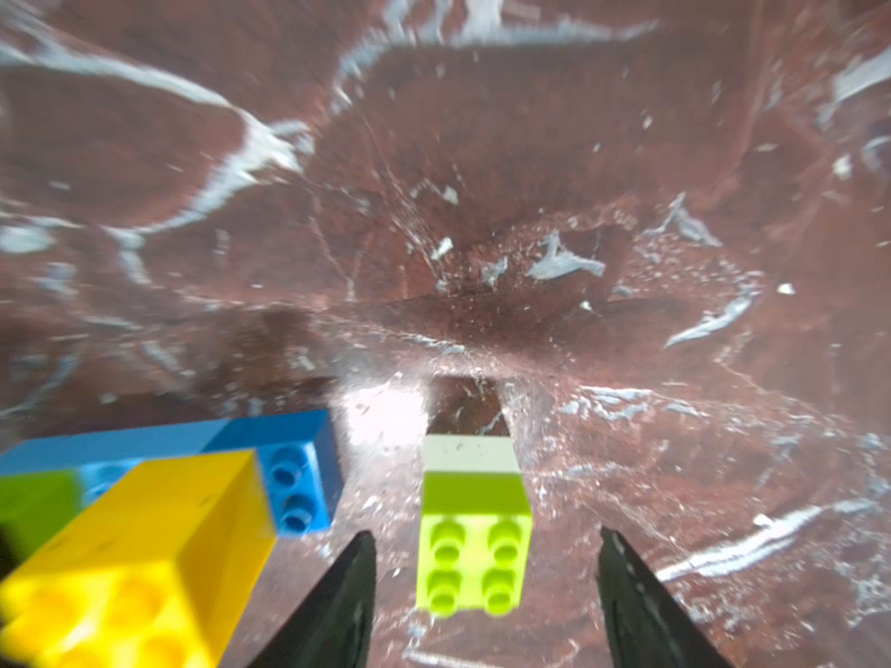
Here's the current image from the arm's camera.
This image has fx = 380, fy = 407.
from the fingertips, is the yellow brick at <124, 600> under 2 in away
no
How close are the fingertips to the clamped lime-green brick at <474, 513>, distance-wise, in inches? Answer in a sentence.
The gap between the jaw tips and the clamped lime-green brick at <474, 513> is about 0.5 in.
